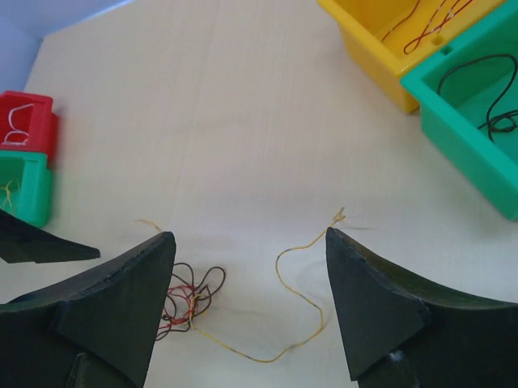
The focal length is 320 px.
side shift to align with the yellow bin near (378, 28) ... 128 millimetres to the right.
